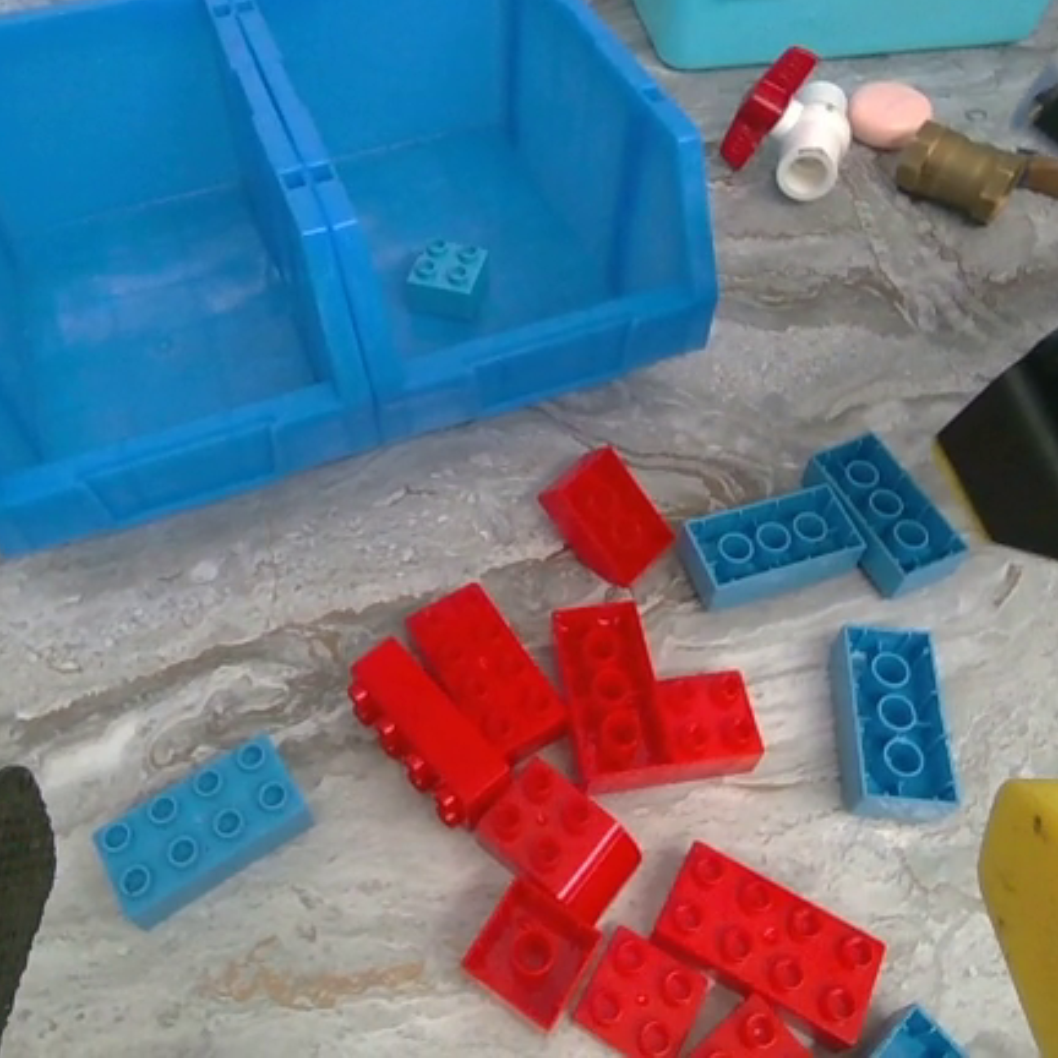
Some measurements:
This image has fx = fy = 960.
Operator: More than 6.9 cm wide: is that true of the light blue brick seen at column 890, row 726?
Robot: Nope.
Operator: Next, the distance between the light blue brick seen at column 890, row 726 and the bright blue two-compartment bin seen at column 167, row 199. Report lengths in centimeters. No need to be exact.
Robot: 43 cm.
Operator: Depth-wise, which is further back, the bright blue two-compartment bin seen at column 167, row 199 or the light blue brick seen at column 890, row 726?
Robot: The bright blue two-compartment bin.
